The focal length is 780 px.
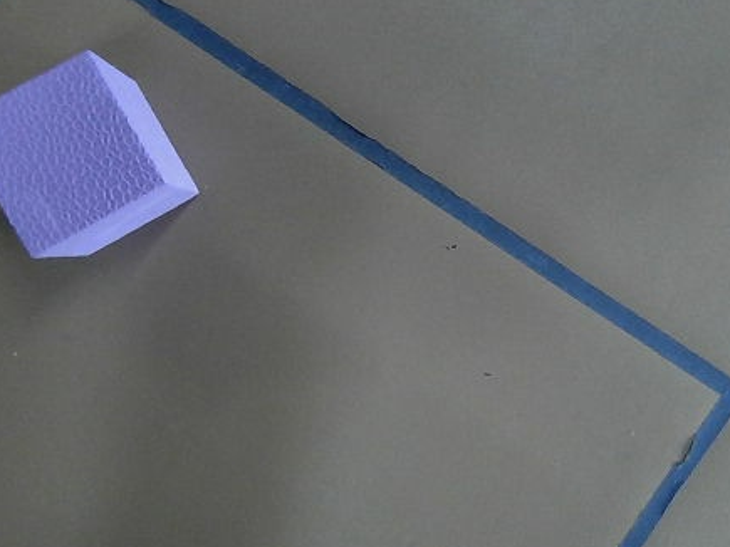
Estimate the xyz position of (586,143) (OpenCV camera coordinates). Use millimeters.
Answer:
(106, -62, 367)

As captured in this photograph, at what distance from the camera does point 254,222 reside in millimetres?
371

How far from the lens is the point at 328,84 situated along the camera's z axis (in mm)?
368

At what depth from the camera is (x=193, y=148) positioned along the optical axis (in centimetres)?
37.0

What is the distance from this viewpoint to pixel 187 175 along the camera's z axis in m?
0.364

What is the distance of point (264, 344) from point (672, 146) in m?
0.218

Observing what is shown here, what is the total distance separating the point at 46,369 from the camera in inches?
14.82

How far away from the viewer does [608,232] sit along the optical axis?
369 millimetres

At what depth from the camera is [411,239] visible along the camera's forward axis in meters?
0.371

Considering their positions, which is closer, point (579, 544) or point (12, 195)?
point (12, 195)

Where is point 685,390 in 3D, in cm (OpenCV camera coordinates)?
(15.8, 5.8, 37.2)

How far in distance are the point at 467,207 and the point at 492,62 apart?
69 mm

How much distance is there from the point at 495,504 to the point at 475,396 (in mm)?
55

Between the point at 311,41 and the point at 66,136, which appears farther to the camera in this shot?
the point at 311,41

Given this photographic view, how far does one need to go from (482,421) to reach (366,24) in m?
0.197

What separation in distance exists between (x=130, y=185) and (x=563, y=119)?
0.649 ft

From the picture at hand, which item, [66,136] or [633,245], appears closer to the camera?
[66,136]

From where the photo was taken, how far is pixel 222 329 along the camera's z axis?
0.374m

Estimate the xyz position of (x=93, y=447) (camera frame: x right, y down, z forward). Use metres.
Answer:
(-0.129, 0.083, 0.378)

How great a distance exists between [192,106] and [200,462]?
16.9 centimetres

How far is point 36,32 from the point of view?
36.9cm
